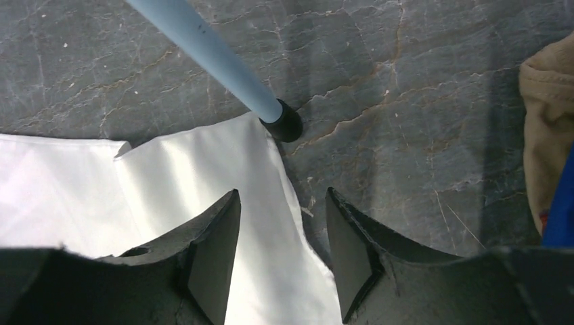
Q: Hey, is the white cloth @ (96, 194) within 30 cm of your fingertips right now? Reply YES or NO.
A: YES
